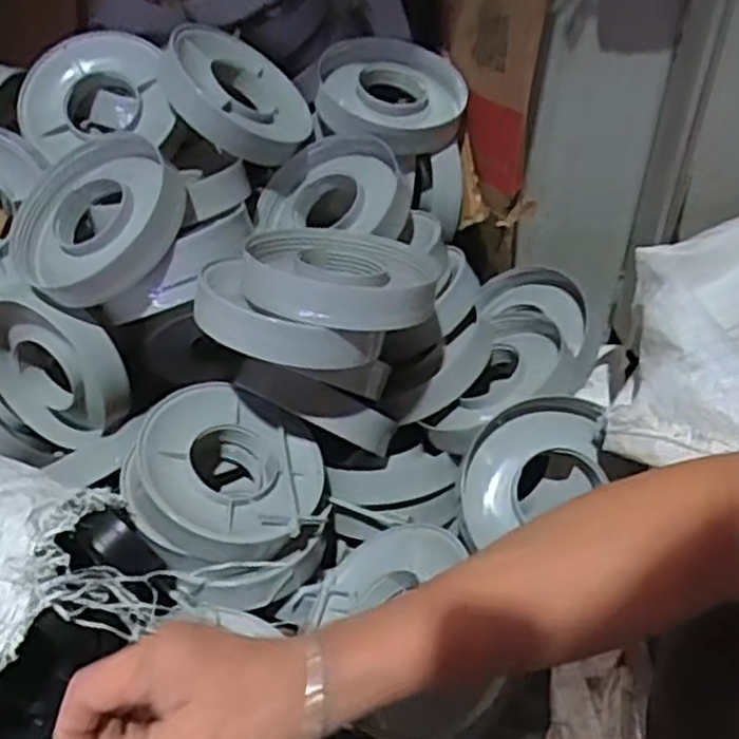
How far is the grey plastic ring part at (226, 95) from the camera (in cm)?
78.5
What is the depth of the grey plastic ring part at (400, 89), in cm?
83.1
